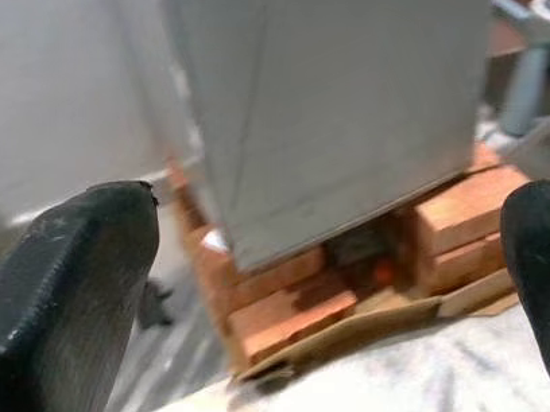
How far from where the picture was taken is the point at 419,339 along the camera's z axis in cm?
93.1

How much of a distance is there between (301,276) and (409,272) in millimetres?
201

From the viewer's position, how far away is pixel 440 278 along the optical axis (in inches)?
36.37

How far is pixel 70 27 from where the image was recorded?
3.179 ft

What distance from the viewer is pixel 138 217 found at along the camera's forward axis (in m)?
0.093

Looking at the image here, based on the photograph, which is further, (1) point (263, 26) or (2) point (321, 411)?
(2) point (321, 411)

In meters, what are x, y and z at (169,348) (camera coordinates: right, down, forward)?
(-0.184, 0.248, 0.982)

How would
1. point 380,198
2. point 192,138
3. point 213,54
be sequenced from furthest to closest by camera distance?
point 380,198 > point 192,138 > point 213,54

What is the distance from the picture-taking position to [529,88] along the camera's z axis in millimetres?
1204

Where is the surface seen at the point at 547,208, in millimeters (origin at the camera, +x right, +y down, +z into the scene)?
(45, 0, 88)

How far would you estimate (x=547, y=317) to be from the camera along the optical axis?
86mm

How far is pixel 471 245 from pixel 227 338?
44.2 cm

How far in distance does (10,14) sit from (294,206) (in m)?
0.597

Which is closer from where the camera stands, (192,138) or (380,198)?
(192,138)

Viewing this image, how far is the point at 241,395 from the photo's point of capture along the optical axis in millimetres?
905

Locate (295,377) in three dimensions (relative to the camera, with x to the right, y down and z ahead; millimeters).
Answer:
(35, 280, 911)

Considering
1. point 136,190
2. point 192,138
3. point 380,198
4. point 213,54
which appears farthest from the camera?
point 380,198

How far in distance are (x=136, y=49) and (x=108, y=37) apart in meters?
0.128

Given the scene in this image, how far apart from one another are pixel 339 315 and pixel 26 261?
88.0 cm

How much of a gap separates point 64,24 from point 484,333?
902 millimetres

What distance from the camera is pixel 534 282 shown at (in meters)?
0.089

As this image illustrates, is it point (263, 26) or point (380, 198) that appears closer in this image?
point (263, 26)

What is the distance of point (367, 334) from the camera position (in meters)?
0.939
